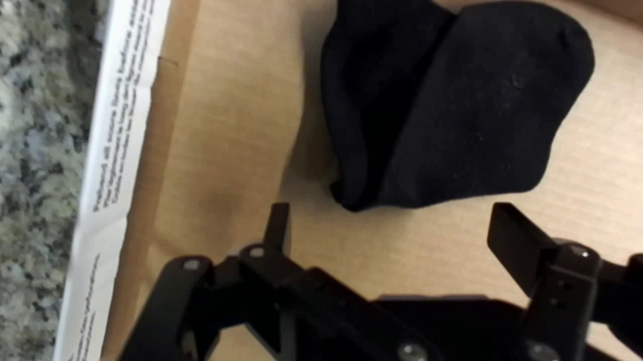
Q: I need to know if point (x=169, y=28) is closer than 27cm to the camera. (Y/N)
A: Y
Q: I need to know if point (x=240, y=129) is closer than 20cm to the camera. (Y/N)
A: Y
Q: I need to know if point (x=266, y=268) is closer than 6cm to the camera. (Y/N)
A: N
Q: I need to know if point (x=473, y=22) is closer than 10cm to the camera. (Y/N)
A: N
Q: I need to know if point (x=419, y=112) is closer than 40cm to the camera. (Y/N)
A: Y
